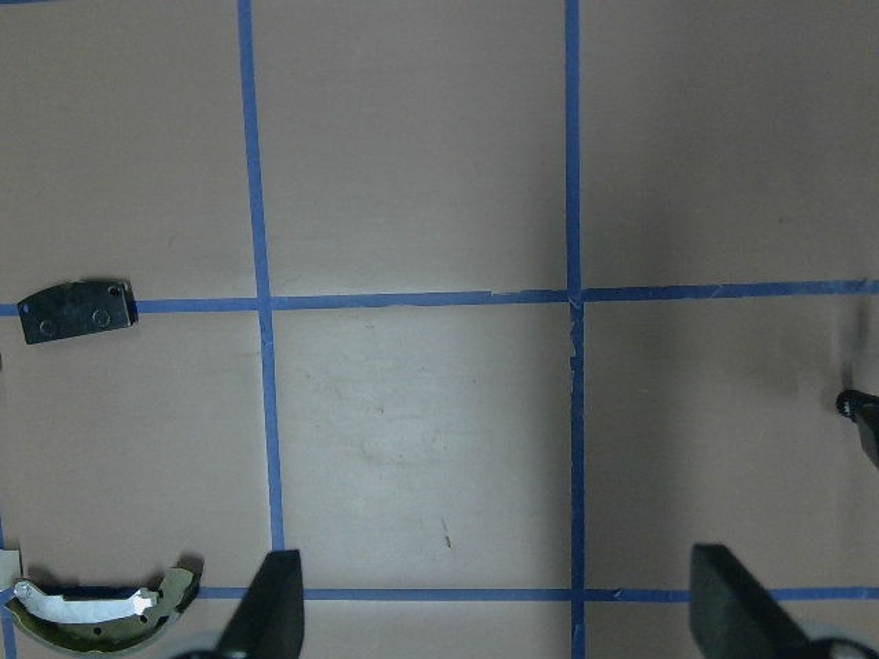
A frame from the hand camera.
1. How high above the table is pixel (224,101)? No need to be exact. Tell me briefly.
Measured up from the table, pixel (224,101) is at 0 centimetres.
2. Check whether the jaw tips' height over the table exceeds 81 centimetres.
no
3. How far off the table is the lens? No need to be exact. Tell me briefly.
The lens's height over the table is 49 centimetres.
